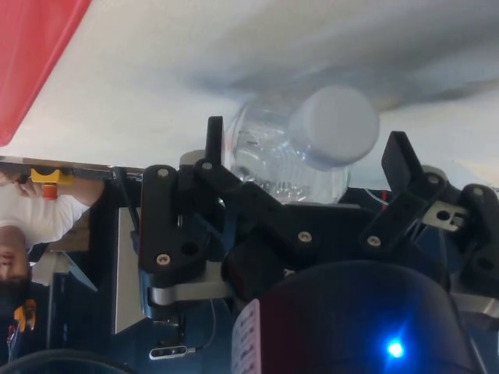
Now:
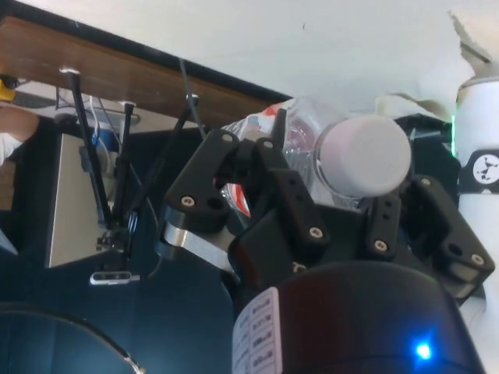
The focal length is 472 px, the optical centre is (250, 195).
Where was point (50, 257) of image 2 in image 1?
[115, 323]
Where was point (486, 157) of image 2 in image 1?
out of view
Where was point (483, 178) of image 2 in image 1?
out of view
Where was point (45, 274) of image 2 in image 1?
hidden
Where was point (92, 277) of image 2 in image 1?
[150, 353]
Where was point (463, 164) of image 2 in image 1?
out of view
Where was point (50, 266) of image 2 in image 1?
[116, 332]
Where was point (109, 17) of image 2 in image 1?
[132, 162]
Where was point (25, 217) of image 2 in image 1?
[101, 256]
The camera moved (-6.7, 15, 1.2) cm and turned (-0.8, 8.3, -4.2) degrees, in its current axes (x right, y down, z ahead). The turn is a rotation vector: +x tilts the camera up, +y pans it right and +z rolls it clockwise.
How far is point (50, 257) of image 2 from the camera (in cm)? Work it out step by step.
Match in image 1: (115, 323)
Lens distortion: small
Without the rotation = (115, 323) rotated by (0.8, -8.3, 4.2) degrees = (28, 310)
Shift in y = 310 - 257 = 53 px
Pixels from centre = 310 - 195 = 115 px
Depth = (focal length · move down - pixels from centre · move ahead) / shift = (472 · 15 - 115 · 1.2) / 53 = (7080 - 138) / 53 = 6942 / 53 = 131.0 cm
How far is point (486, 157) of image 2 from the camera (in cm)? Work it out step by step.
Match in image 1: out of view, so can't triangulate
Depth by eye ≈ 59.9 cm
